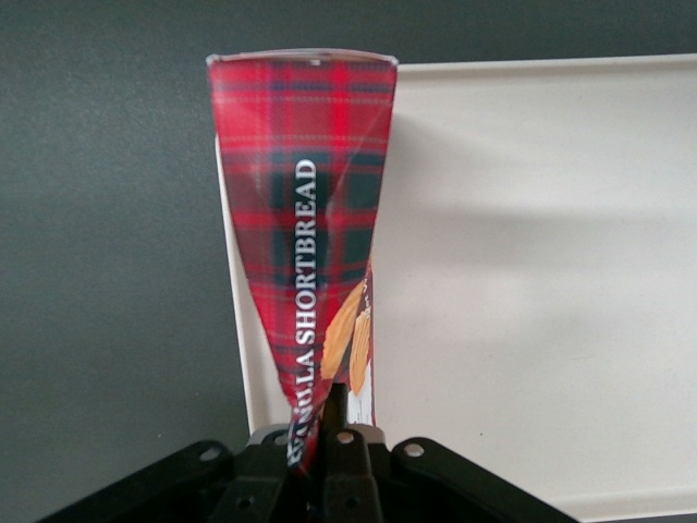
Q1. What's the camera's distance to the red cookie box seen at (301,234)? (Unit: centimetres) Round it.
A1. Along the camera's viewing axis, the red cookie box seen at (301,234) is 9 centimetres out.

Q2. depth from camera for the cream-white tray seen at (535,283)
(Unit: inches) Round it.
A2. The estimated depth of the cream-white tray seen at (535,283) from the camera is 9 inches.

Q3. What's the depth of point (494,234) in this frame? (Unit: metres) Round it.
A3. Looking through the camera, point (494,234) is about 0.23 metres away.

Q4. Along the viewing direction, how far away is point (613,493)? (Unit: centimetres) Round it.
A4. Measured from the camera, point (613,493) is 27 centimetres away.

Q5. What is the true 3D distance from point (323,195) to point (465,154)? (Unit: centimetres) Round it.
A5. Point (323,195) and point (465,154) sit about 15 centimetres from each other.

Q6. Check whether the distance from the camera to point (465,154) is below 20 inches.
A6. Yes

